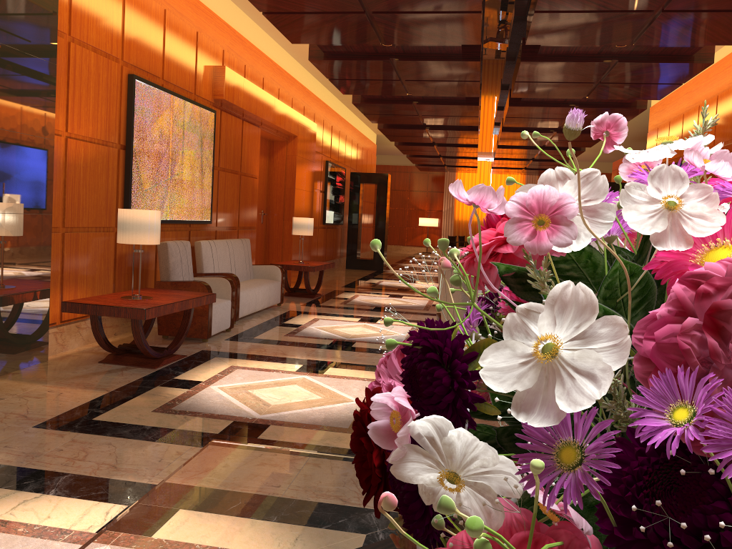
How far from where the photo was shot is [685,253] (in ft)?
1.44

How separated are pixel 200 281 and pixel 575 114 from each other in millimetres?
6069

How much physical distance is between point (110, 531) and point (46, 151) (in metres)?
4.64

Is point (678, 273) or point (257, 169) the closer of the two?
point (678, 273)

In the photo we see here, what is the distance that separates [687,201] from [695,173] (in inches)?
1.9

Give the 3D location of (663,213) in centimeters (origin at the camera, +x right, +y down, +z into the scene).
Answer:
(20, -2, 42)

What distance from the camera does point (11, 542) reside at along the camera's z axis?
2.38 meters

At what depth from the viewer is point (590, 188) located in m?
0.52

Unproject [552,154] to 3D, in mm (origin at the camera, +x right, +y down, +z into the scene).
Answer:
(4969, -2519, 16903)

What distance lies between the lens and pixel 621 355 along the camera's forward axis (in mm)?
331

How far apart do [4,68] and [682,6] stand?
18.0ft

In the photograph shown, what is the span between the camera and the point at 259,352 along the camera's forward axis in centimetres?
591

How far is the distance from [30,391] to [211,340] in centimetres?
215

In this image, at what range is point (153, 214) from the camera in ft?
16.8

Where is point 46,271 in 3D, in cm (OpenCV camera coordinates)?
(-256, 18, 507)

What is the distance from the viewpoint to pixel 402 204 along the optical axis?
27.7 meters

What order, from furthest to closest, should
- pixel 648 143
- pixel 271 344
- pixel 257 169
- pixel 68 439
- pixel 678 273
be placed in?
pixel 648 143 → pixel 257 169 → pixel 271 344 → pixel 68 439 → pixel 678 273

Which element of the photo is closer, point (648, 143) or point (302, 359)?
point (302, 359)

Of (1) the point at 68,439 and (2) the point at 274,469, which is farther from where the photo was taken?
(1) the point at 68,439

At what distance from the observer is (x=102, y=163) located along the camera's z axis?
5.84 meters

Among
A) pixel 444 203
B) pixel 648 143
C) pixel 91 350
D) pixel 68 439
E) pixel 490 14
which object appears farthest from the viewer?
pixel 444 203

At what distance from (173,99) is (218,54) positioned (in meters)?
1.53

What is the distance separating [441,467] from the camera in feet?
1.29
